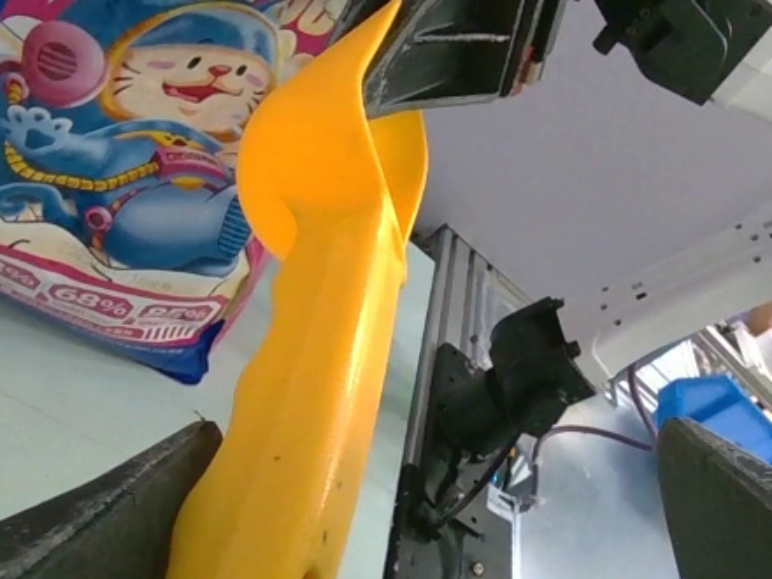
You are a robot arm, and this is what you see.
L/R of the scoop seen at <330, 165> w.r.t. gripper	Left.
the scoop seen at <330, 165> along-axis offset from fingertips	5.3 centimetres.
